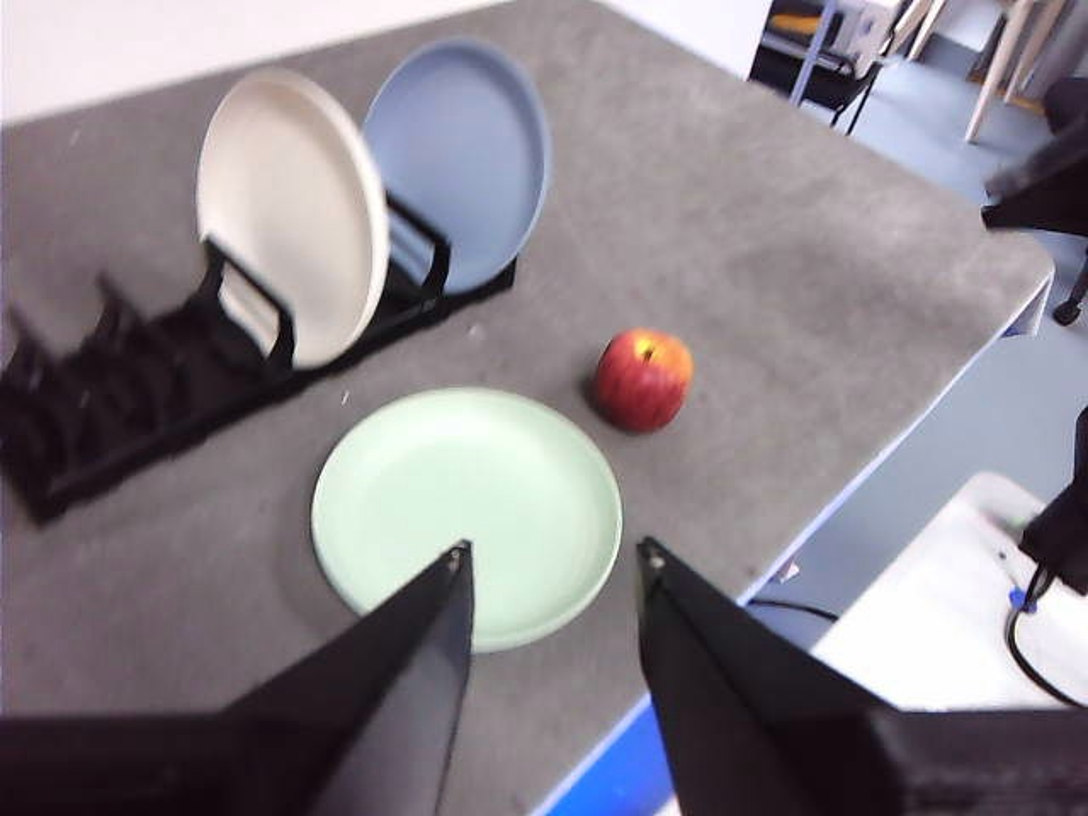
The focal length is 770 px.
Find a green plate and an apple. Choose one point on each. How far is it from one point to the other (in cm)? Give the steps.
Green plate: at (481, 466), depth ~ 54.5 cm
Apple: at (643, 369), depth ~ 55.4 cm
Gap in the image plane ~ 13.4 cm
Depth gap = 55.4 - 54.5 = 0.9 cm
Distance = sqrt(gap in the image plane**2 + depth gap**2) = sqrt(13.4**2 + 0.9**2) = 13.4 cm
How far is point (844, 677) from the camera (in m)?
0.086
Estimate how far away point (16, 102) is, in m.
0.723
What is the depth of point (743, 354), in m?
0.672
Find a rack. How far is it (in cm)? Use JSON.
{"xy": [145, 390], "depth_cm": 52.1}
